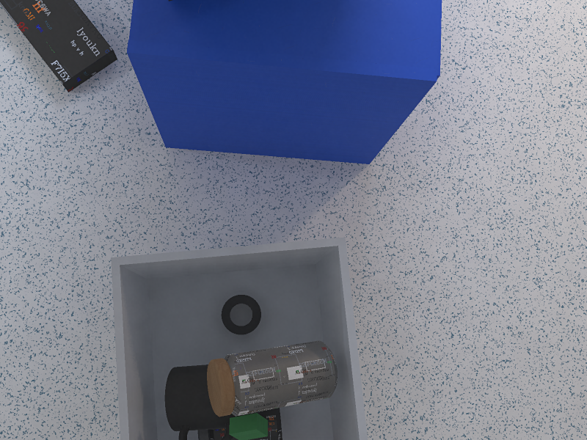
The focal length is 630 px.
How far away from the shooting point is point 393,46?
2.098ft

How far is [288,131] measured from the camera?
82.9cm

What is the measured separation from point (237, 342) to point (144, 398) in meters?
0.16

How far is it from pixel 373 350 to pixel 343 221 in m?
0.19

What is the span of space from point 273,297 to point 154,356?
0.19 metres

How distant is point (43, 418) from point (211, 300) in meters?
0.28

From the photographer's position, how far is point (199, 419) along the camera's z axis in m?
0.75

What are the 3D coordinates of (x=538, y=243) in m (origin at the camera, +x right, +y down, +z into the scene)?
(0.374, 0.035, 0.967)

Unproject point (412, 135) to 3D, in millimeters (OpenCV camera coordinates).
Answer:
(184, -131, 978)

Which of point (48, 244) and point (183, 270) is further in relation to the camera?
point (48, 244)

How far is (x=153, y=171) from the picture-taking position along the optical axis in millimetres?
934

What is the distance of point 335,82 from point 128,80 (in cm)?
42.3

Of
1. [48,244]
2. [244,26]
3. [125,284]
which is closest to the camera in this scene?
[244,26]

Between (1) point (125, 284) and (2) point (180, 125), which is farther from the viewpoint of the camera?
(2) point (180, 125)

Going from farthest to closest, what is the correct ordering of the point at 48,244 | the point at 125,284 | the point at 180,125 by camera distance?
the point at 48,244 > the point at 180,125 > the point at 125,284

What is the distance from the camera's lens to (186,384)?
29.64 inches

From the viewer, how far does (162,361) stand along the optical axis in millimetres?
888

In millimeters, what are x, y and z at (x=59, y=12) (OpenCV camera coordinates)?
(-341, -304, 927)

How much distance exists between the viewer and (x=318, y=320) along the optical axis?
0.92 m

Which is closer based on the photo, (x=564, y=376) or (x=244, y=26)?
(x=244, y=26)

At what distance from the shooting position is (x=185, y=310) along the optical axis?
35.53 inches

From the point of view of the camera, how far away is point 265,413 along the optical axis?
2.655ft

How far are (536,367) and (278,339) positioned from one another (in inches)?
15.11
